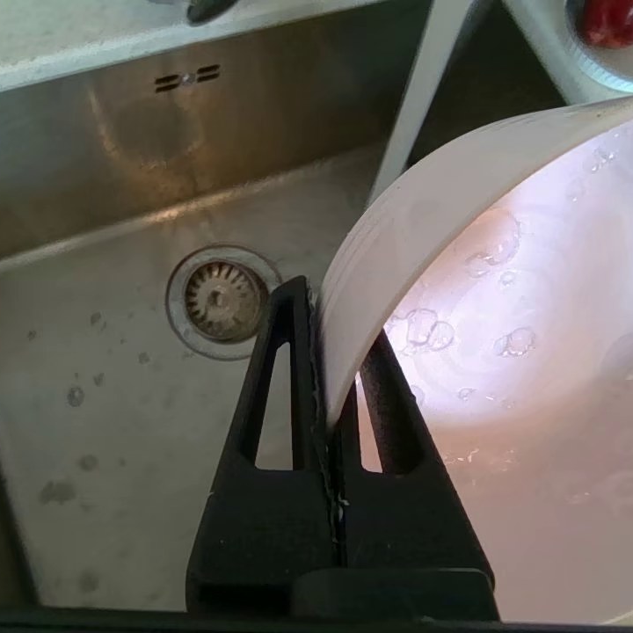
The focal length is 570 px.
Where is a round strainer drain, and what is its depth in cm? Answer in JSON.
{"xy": [224, 280], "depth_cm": 57.6}
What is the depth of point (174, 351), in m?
0.550
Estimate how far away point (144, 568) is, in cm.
48.0
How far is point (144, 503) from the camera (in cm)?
49.9
